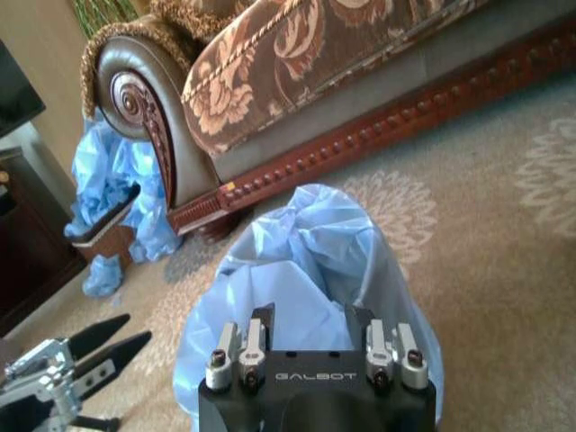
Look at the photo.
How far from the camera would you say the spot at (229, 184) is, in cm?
98cm
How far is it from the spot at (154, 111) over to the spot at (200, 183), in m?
0.22m
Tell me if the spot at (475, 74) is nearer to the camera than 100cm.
Yes
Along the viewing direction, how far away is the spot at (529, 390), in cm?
38cm
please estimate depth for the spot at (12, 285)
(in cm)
173cm
